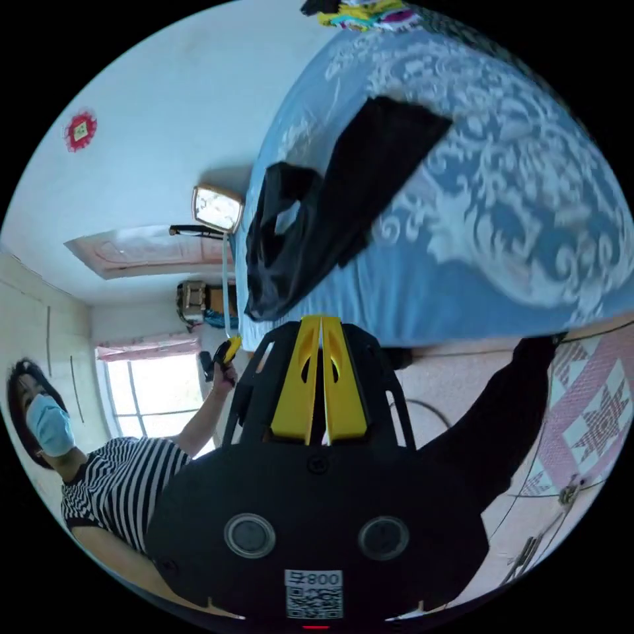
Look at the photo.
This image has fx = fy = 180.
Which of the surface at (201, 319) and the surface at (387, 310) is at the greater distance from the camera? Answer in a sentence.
That would be the surface at (201, 319).
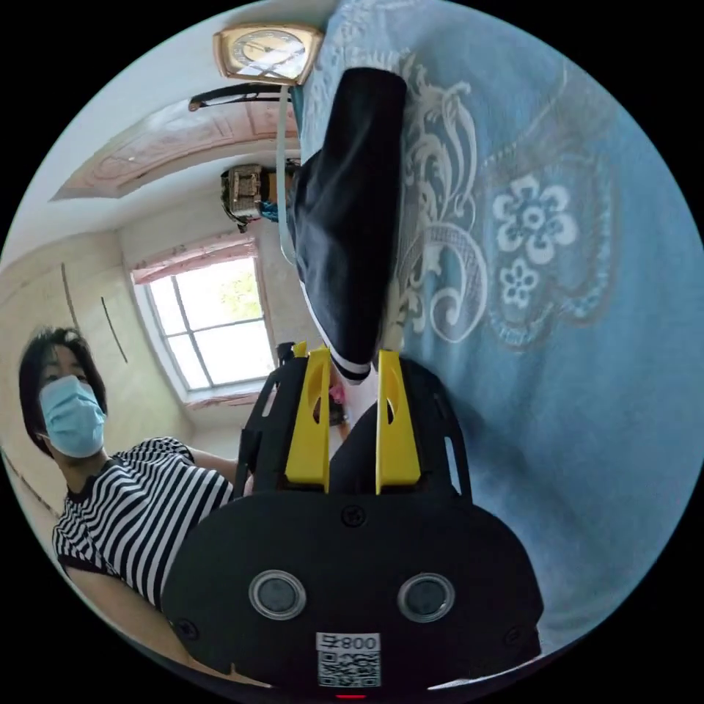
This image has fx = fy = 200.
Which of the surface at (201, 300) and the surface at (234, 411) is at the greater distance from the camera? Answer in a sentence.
That would be the surface at (234, 411).
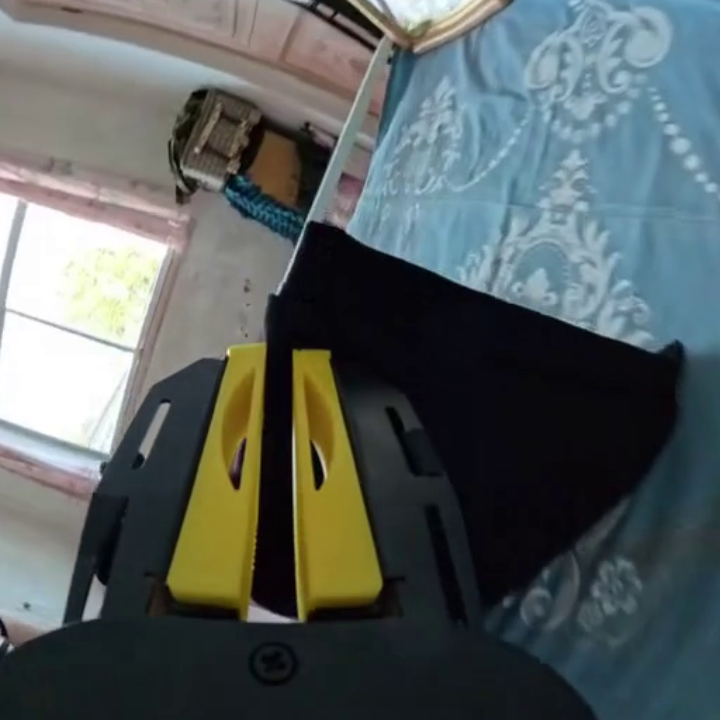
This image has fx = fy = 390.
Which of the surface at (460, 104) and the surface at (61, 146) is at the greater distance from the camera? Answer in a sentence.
That would be the surface at (61, 146).
